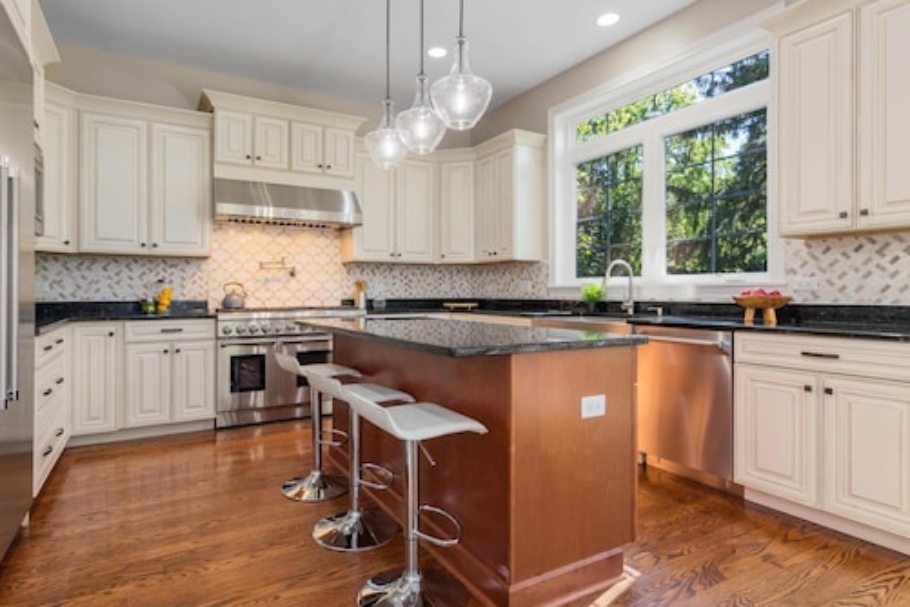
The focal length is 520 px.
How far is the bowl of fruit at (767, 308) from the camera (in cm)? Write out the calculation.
Opposite edges: (733, 299), (790, 299)
Real size: about 31.2 cm
Size in pixels = 790 - 733 = 57 px
Depth = focal length * real size / size in pixels = 520 * 31.2 / 57 = 284.6 cm
